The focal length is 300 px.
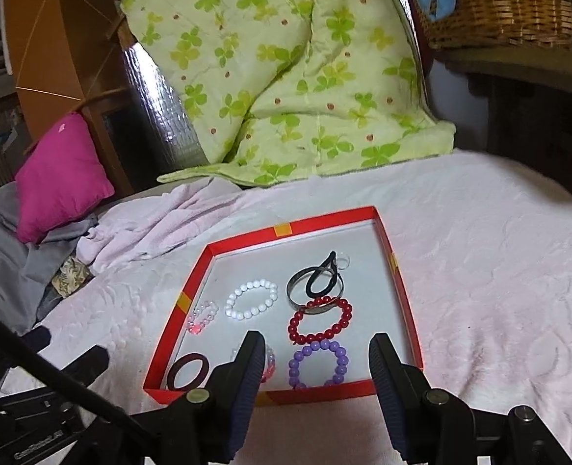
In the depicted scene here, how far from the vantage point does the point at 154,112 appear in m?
1.013

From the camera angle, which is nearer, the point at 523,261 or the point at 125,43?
the point at 523,261

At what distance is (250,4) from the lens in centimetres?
71.3

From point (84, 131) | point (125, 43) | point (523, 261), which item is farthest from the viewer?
point (125, 43)

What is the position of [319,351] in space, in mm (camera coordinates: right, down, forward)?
(30, 110, 261)

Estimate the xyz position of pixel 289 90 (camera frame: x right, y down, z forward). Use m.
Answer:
(0.003, -0.418, 0.821)

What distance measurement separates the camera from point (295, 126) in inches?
31.95

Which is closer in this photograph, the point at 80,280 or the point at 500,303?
the point at 500,303

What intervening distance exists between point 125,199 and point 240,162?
0.379m

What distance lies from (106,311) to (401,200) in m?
0.550

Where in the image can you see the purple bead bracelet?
[319,363]

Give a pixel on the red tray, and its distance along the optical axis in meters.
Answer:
[400, 286], 0.278 meters

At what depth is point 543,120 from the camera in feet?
2.034

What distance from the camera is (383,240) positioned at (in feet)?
1.210

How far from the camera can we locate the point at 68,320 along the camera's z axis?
48.7 centimetres

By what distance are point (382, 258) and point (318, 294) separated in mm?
93

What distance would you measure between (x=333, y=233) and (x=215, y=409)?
36.4 cm

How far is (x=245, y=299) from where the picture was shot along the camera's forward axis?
1.185 ft

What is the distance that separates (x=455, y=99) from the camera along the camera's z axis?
0.839m
